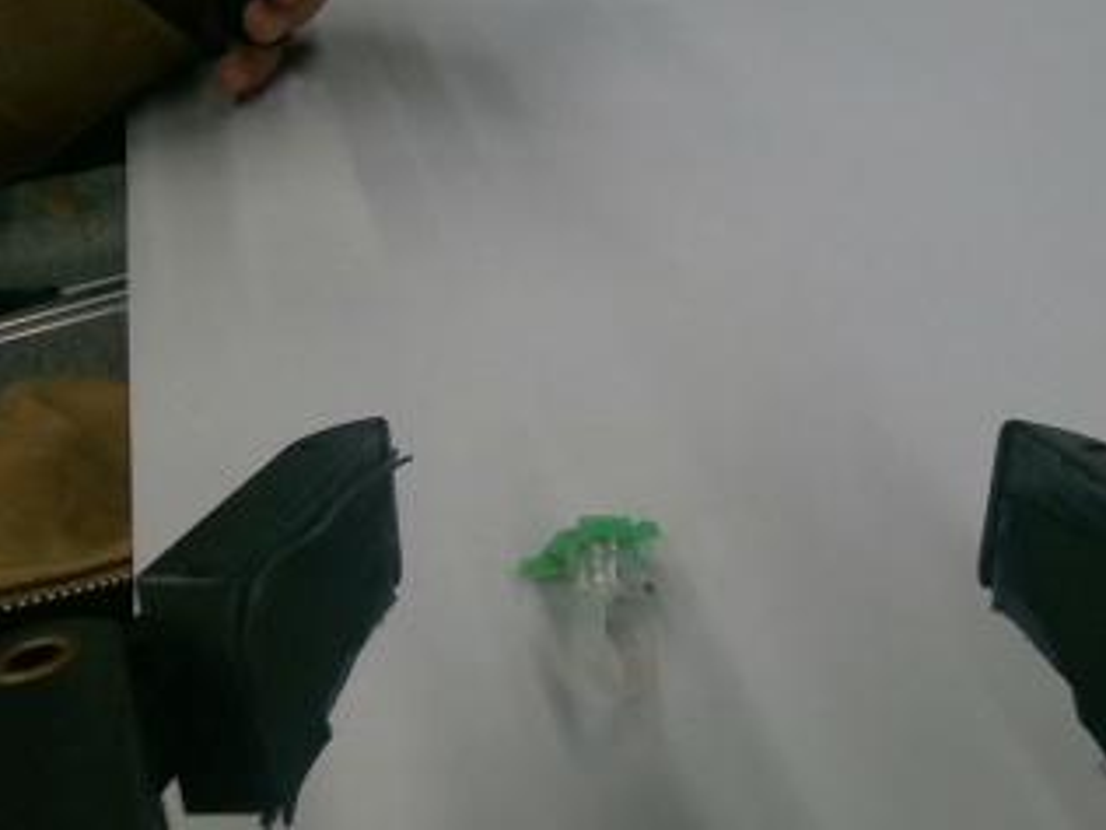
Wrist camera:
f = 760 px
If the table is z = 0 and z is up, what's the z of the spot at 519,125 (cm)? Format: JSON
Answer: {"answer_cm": 0.0}
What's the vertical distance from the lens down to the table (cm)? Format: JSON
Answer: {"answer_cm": 14.9}
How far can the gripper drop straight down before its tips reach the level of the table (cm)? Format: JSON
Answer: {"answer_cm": 5.5}
